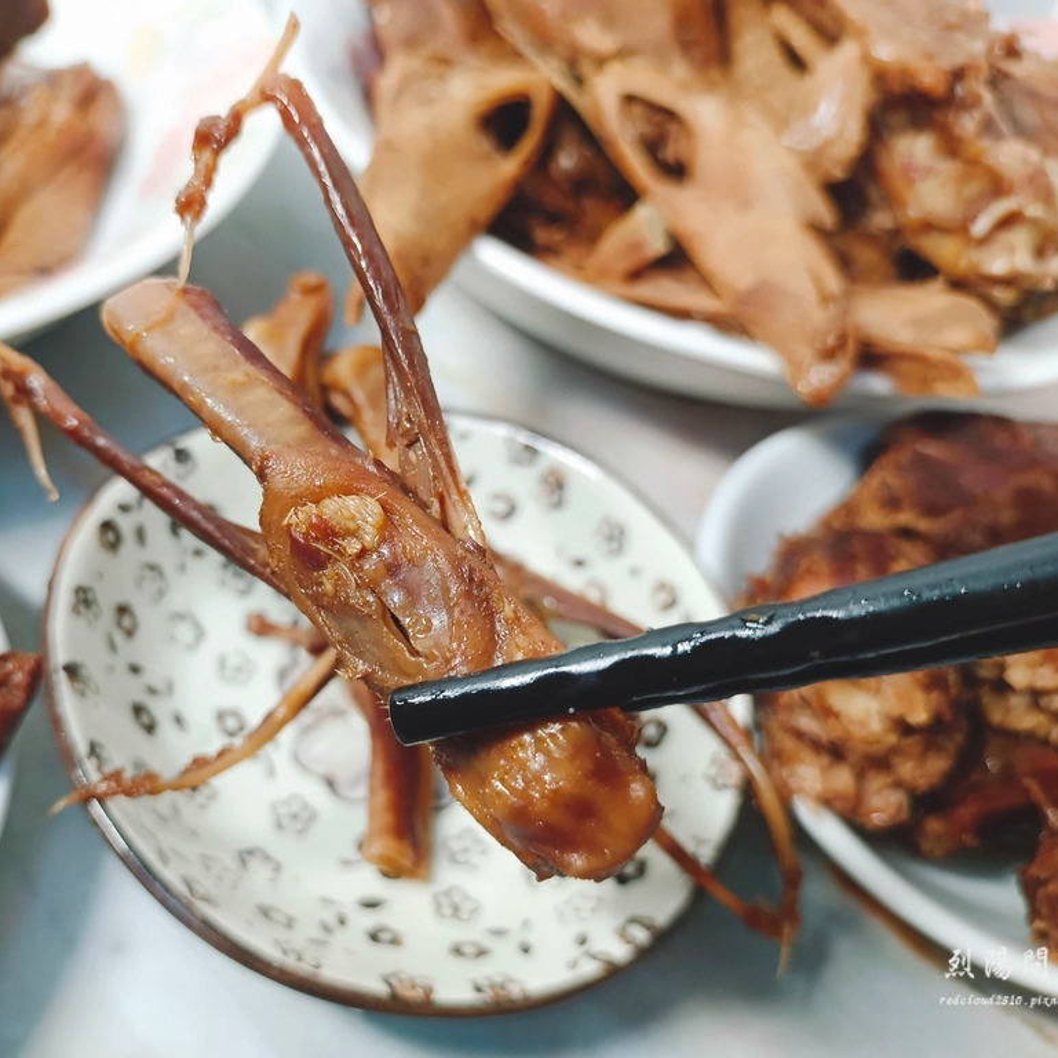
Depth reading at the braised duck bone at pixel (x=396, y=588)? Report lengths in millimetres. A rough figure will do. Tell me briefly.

Around 130 millimeters.

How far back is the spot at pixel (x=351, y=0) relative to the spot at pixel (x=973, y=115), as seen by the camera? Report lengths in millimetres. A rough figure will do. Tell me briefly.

by 32 millimeters

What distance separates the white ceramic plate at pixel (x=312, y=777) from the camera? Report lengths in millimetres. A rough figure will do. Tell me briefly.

Roughly 194 millimeters from the viewpoint.

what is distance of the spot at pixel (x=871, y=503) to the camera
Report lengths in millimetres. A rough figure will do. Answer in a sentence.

It's about 200 millimeters away.

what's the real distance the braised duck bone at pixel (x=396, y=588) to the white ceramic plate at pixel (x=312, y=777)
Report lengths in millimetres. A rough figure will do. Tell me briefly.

Around 72 millimeters.

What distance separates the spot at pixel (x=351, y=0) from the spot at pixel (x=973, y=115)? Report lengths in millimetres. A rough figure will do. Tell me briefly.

Close to 109 millimeters.

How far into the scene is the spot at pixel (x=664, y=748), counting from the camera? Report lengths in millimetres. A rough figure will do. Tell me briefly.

Looks like 194 millimeters.

